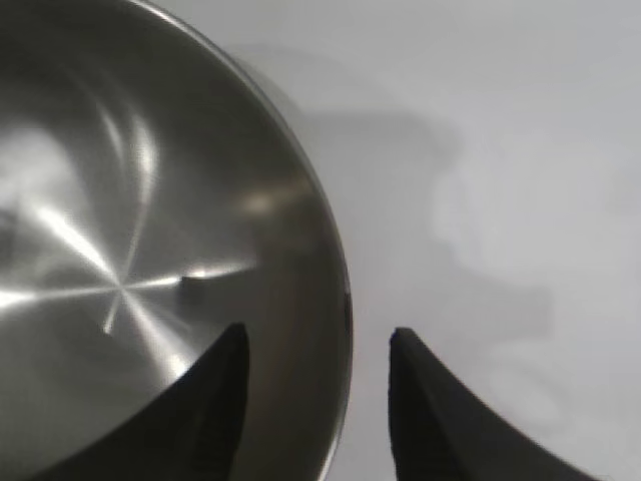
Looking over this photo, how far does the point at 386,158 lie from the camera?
0.217m

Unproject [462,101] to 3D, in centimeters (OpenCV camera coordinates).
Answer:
(5.7, -5.3, 21.4)

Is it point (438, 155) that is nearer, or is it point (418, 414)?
point (418, 414)

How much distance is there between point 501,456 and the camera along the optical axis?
0.073 metres

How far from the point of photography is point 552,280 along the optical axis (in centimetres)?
21.1

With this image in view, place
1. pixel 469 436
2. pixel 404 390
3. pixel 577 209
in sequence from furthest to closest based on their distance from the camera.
1. pixel 577 209
2. pixel 404 390
3. pixel 469 436

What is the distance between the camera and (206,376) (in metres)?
0.095

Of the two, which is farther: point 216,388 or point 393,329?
point 393,329

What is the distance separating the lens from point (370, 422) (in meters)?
0.220

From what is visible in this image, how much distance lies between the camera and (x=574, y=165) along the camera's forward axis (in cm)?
21.0

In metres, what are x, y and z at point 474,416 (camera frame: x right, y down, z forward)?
(0.024, 0.030, 0.084)

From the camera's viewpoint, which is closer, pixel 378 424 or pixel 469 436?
pixel 469 436

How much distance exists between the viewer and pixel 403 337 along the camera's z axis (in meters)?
0.116

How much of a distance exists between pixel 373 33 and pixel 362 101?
28 millimetres

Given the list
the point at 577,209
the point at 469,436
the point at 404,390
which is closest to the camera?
the point at 469,436

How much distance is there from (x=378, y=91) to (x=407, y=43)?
0.075 ft

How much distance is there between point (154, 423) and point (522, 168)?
0.179 meters

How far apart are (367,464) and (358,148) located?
0.442 ft

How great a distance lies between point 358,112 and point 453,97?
0.130 feet

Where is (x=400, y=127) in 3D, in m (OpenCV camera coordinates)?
(0.032, -0.043, 0.217)

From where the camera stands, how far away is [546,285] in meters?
0.212

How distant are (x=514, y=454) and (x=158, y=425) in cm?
5.2

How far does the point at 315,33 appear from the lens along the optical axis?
21.8 centimetres
